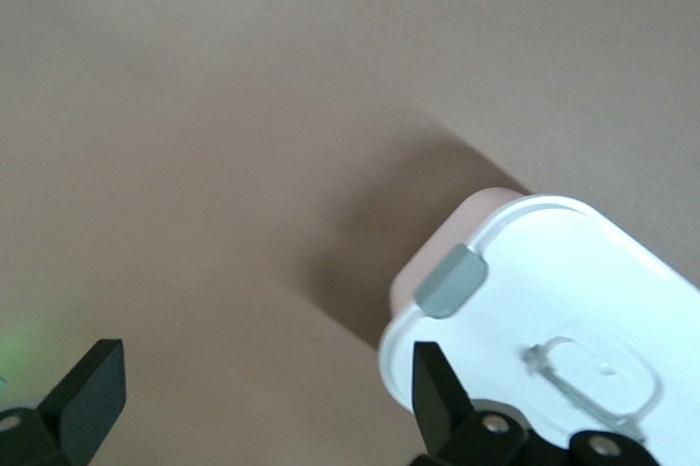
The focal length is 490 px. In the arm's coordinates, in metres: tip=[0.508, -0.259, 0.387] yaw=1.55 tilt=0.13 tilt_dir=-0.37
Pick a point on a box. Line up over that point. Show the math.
Box: pixel (574, 315)
Where the gripper would land: (305, 163)
Gap right in the picture ≈ 0.233 m
Gap up in the picture ≈ -0.109 m
Picture right, in the arm's axes = (cos(yaw), sin(yaw)) = (cos(1.55), sin(1.55)) = (0.021, 1.000)
Picture up, in the arm's axes = (-sin(yaw), cos(yaw)) = (-1.000, 0.021)
Move = gap right × picture right + gap up × picture up = 0.233 × (0.021, 1.000) + (-0.109) × (-1.000, 0.021) = (0.114, 0.231) m
New position = tip + move = (0.508, -0.259) + (0.114, 0.231) = (0.622, -0.028) m
Length of the move = √(0.114² + 0.231²) = 0.258 m
Lined up already (within 0.02 m)? 0.258 ≥ 0.02, so no
